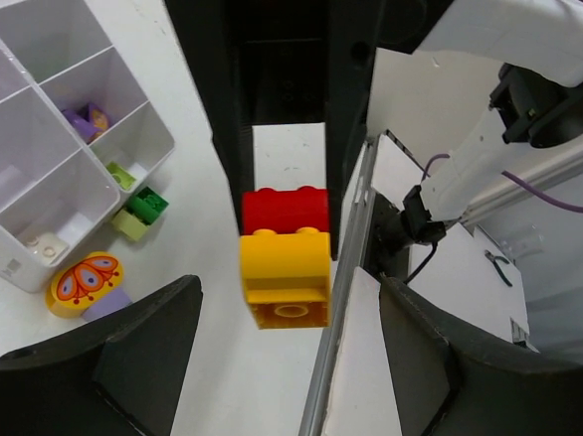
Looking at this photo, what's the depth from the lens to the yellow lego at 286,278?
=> 135 millimeters
